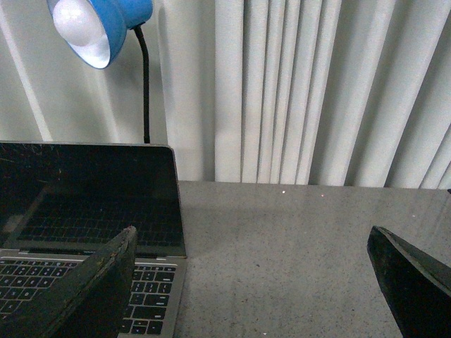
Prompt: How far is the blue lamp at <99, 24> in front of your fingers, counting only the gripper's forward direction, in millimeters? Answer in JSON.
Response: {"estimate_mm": 320}

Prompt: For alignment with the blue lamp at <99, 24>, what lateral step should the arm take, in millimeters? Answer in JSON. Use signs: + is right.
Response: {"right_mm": -168}

